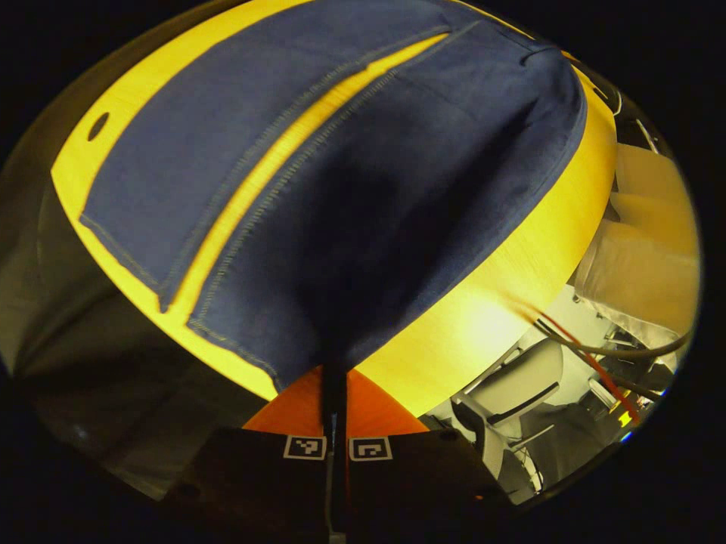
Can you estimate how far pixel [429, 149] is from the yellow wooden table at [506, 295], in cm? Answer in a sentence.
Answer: Going straight from the yellow wooden table at [506, 295] to pixel [429, 149] covers 18.2 cm.
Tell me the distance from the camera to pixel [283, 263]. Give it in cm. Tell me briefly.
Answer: Pixel [283, 263] has a depth from the camera of 18.4 cm.
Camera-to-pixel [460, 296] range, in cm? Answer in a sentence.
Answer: From the viewpoint of this photo, pixel [460, 296] is 22.1 cm away.
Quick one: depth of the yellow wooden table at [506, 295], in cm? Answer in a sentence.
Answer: The distance from the camera to the yellow wooden table at [506, 295] comes out to 22.7 cm.
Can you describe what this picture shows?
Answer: A fisheye view from a gripper with orange fingertips and black-and-white square markers shows dark blue stitched fabric, apparently trousers, spread on a yellow surface, with a cluttered room behind.
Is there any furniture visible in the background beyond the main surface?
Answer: Yes, there is.
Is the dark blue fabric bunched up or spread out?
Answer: Spread out, mostly flat
